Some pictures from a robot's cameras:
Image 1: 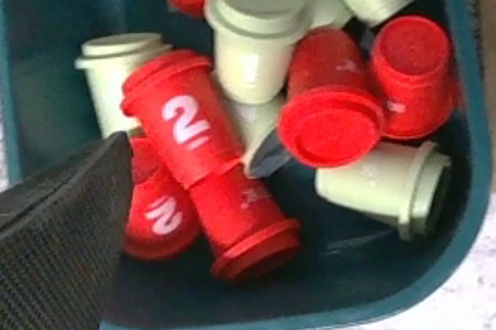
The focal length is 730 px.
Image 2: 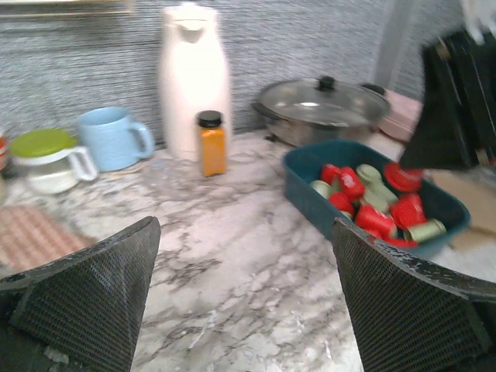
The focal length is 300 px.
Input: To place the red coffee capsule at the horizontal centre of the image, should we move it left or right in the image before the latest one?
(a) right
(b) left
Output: b
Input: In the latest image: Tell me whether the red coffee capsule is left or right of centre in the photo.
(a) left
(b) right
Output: b
